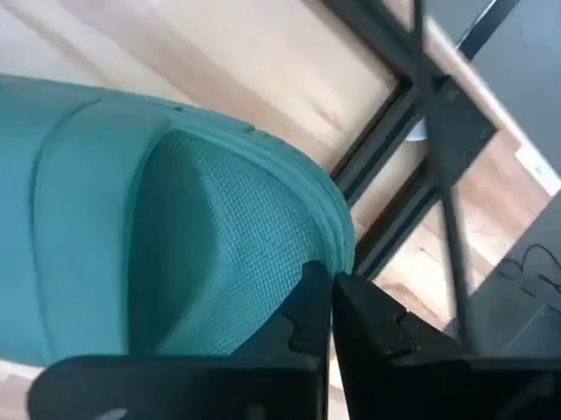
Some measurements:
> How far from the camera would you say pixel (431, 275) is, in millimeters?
Roughly 312 mm
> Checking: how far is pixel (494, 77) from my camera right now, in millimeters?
Roughly 1156 mm
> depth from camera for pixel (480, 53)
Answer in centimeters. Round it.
Roughly 112 cm
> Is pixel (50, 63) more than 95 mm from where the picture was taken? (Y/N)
Y
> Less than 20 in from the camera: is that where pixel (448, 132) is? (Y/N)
Y
